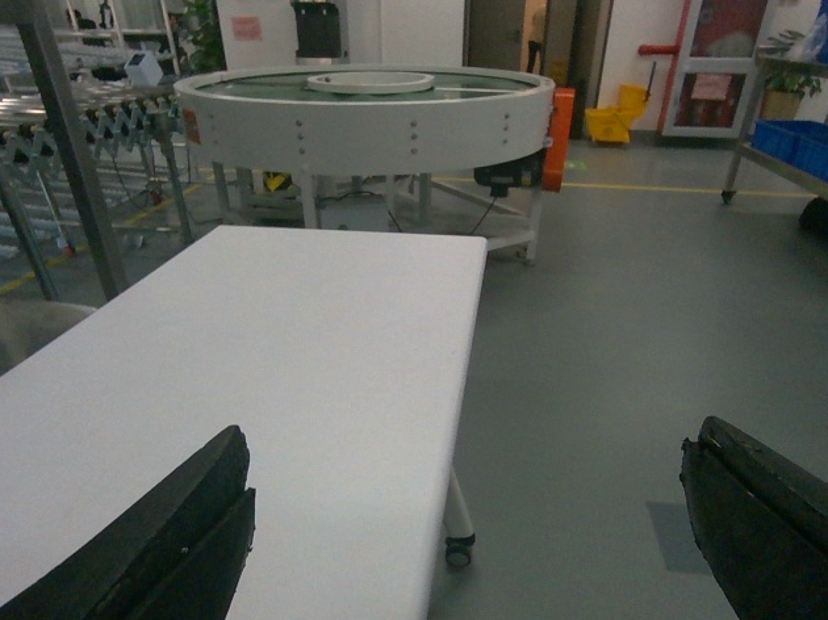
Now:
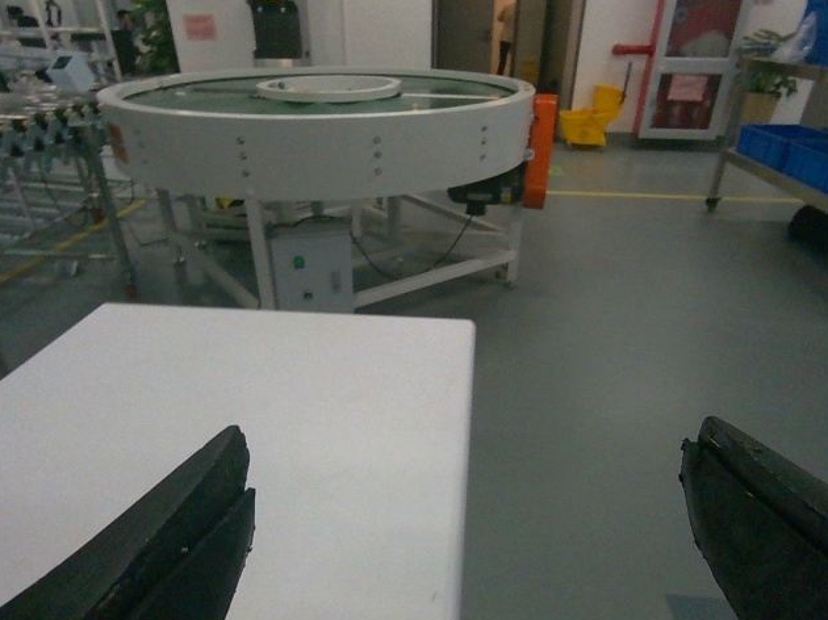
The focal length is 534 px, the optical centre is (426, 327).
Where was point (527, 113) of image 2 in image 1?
[547, 105]
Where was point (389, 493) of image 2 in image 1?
[428, 316]
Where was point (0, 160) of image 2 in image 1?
[95, 141]
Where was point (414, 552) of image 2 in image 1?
[443, 339]
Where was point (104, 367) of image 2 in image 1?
[230, 258]
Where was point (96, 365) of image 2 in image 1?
[225, 257]
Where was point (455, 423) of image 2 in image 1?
[471, 288]
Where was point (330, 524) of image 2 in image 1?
[391, 328]
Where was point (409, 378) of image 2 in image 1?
[440, 266]
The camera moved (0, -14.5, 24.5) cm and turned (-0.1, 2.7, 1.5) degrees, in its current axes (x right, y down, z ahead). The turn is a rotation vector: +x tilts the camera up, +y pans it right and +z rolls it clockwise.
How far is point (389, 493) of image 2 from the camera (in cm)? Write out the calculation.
Match in image 1: (428, 316)
Lens distortion: small
Without the rotation = (428, 316) rotated by (0.1, -2.7, -1.5) degrees = (403, 315)
Disparity in y = 315 − 493 = -178 px
Pixels from centre = 315 − 327 = -12 px
Depth = (focal length × move down − pixels from centre × move ahead) ÷ disparity = (534 × (-14.5) − (-12) × 24.5) ÷ (-178) = (-7743 − (-294)) ÷ (-178) = -7449 ÷ (-178) = 41.8 cm
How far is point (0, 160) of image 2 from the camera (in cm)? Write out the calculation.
Match in image 1: (95, 141)
Lens distortion: small
Without the rotation = (95, 141) rotated by (0.1, -2.7, -1.5) degrees = (54, 143)
Disparity in x = 54 − 0 = 54 px
Pixels from centre = 54 − 426 = -372 px
Depth = (focal length × move right − pixels from centre × move ahead) ÷ disparity = (534 × 0 − (-372) × 24.5) ÷ 54 = (0 − (-9114)) ÷ 54 = 9114 ÷ 54 = 168.8 cm
